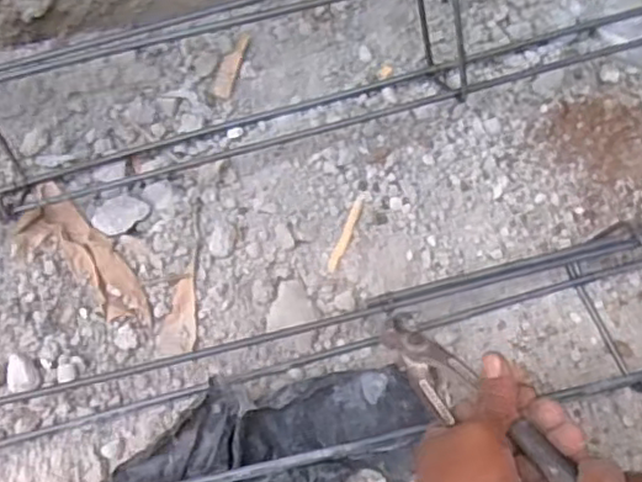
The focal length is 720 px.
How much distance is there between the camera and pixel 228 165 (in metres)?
0.60

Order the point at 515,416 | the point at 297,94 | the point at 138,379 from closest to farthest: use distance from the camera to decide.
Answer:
1. the point at 515,416
2. the point at 138,379
3. the point at 297,94

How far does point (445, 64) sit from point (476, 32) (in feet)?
0.14

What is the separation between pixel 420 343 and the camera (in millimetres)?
491

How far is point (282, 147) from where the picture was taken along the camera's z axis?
23.54 inches

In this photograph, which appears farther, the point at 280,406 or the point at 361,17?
the point at 361,17

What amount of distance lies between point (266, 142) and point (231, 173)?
0.04m

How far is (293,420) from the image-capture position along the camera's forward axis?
0.52 metres

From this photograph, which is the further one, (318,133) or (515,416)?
(318,133)

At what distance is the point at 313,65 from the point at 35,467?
388 millimetres

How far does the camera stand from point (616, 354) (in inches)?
21.97

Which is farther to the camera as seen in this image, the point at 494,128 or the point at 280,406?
the point at 494,128

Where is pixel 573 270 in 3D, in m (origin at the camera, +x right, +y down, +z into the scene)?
(0.200, 0.023, 0.576)

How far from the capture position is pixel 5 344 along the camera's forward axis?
567 mm

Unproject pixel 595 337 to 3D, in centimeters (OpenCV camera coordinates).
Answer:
(21.2, 7.4, 56.1)

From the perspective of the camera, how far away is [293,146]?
0.60m

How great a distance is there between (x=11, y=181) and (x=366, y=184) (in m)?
0.30

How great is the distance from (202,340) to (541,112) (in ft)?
1.11

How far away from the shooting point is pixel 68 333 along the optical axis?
56.7 cm

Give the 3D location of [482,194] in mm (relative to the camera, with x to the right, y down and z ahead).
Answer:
(133, -39, 595)

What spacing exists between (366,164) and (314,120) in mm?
58

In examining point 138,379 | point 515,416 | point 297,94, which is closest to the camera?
point 515,416

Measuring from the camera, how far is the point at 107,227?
1.932ft
